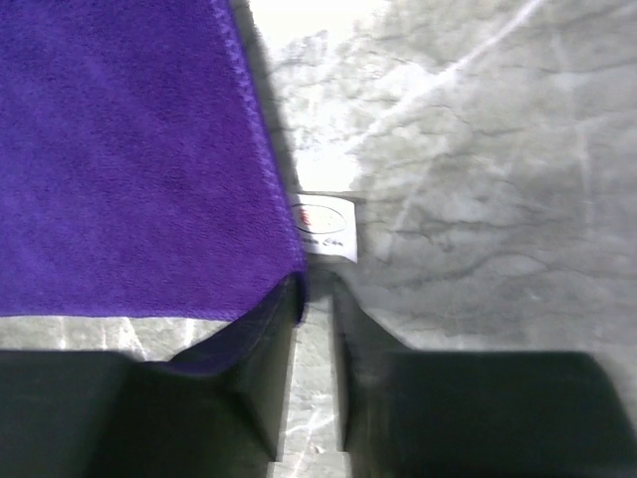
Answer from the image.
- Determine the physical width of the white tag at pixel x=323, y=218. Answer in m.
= 0.022
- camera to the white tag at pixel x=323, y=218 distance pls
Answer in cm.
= 14.0
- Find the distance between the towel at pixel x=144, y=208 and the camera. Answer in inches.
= 6.2
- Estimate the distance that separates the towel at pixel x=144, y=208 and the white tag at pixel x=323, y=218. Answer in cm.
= 7.4
